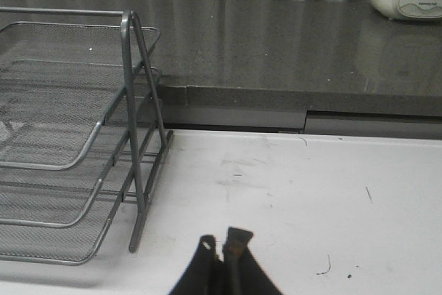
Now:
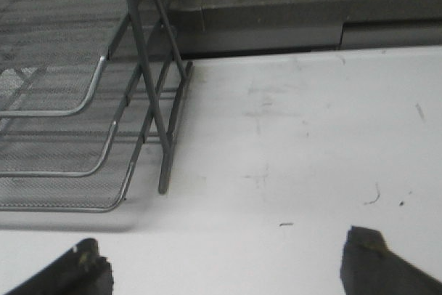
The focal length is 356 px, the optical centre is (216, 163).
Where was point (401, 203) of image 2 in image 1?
[349, 276]
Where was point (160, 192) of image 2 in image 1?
[130, 251]
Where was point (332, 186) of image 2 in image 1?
[290, 255]
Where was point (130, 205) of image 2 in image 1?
[100, 261]
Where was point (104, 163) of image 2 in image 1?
[83, 217]
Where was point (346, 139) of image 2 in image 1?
[305, 212]
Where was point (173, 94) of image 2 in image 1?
[153, 158]
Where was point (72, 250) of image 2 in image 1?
on the gripper
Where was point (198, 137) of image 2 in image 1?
[172, 200]
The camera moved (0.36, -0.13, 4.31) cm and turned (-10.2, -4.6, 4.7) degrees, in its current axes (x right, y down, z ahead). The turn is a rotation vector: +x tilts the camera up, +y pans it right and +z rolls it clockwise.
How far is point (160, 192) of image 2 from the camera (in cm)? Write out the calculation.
In image 1: (130, 251)
Lens distortion: small
Corrected for the turn = (130, 251) rotated by (10.2, 4.6, -4.7) degrees = (166, 190)
Disparity in x = 166 - 160 = 6 px, too small to triangulate
Estimated depth ~ 44.6 cm
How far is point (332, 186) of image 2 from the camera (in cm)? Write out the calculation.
In image 1: (290, 255)
Lens distortion: small
Corrected for the turn = (290, 255) rotated by (10.2, 4.6, -4.7) degrees = (323, 184)
Disparity in x = 323 - 332 = -9 px, too small to triangulate
Estimated depth ~ 42.5 cm
